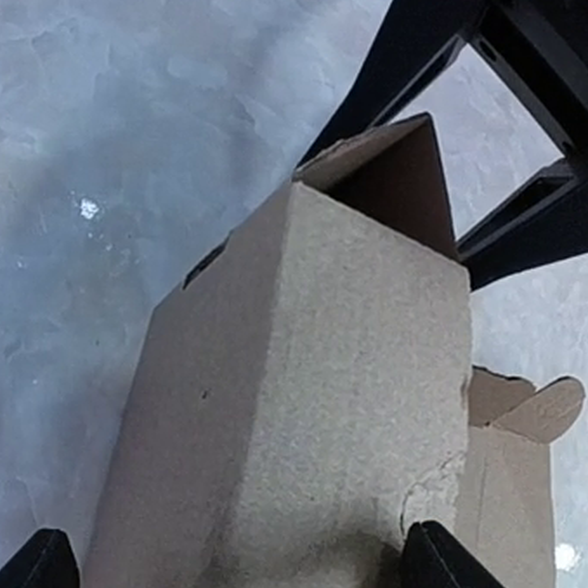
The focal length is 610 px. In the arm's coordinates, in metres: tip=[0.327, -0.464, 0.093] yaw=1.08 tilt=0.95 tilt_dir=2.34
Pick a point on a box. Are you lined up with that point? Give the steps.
Box: at (299, 429)
Going straight down, the gripper lands at: (236, 555)
Error right in the picture ~ 0.007 m
Error up in the picture ~ 0.021 m
Picture right, in the arm's axes = (cos(yaw), sin(yaw)) = (cos(1.08), sin(1.08)) = (0.471, 0.882)
Picture up, in the arm's axes = (-sin(yaw), cos(yaw)) = (-0.882, 0.471)
Move = error right * picture right + error up * picture up = 0.007 * (0.471, 0.882) + 0.021 * (-0.882, 0.471) = (-0.015, 0.016) m
Target = tip + move = (0.327, -0.464) + (-0.015, 0.016) = (0.312, -0.448) m
Length of the move = sqrt((-0.015)**2 + 0.016**2) = 0.022 m
Lined up (within 0.02 m)? 0.022 >= 0.02, so no
